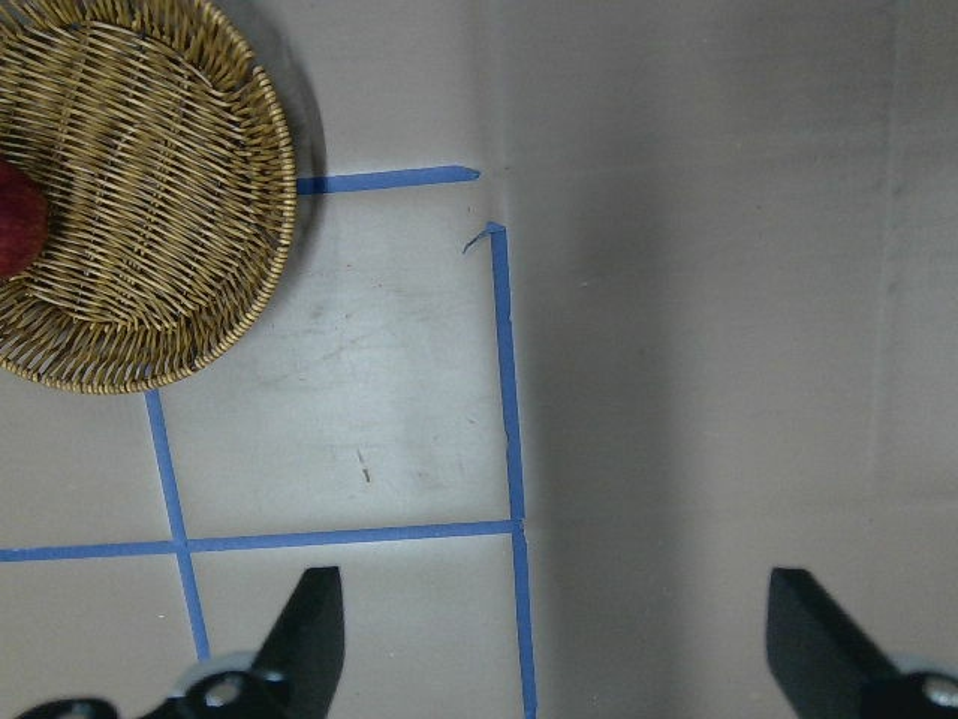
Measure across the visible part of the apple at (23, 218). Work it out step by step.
True size ≈ 5.7 cm
Edges: (23, 173), (23, 270)
Size in the image = 270 - 173 = 97 px
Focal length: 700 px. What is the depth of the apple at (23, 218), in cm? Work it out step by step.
Distance = focal length * true size / size in the image = 700 * 5.7 / 97 = 41.1 cm
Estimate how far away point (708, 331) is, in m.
0.453
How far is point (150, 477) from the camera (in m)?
0.490
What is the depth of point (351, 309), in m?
0.453
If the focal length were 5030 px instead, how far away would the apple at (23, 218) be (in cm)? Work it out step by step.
Distance = focal length * true size / size in the image = 5030 * 5.7 / 97 = 295.6 cm
